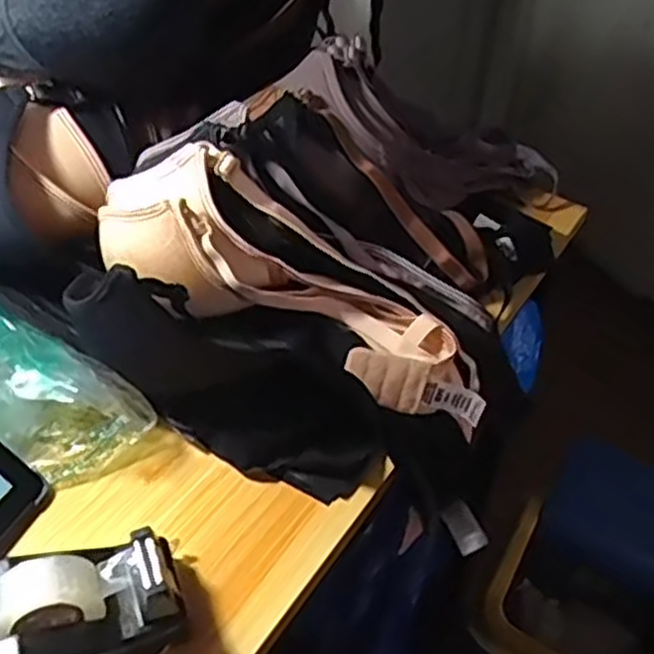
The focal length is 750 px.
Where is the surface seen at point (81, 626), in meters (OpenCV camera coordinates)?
(-0.110, 0.134, 0.353)

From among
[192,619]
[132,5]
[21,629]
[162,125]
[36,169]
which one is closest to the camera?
[21,629]

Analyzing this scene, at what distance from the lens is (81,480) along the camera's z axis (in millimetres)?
442

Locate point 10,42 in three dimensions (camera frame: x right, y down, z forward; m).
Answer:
(-0.194, -0.175, 0.462)

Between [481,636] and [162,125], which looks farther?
[481,636]

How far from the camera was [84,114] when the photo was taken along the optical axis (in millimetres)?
512

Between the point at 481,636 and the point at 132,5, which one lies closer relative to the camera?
the point at 132,5

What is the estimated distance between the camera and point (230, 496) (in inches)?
17.23

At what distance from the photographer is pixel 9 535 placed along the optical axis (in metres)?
0.416

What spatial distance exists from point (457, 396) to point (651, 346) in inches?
49.52

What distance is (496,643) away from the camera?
75.1cm

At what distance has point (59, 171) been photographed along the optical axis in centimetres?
49.7

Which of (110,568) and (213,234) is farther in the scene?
(213,234)

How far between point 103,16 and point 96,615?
0.315m

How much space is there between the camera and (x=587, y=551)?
0.759m

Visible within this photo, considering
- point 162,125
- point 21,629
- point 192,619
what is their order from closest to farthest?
point 21,629 → point 192,619 → point 162,125

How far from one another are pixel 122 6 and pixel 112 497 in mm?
279

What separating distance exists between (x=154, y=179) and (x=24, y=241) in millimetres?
85

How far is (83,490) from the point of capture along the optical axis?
43.9cm

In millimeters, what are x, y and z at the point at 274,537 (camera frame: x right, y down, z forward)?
(-28, 114, 419)

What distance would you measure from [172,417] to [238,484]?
5.5 centimetres

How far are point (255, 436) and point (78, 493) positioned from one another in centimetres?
10.3

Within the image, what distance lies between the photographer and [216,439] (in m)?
0.453
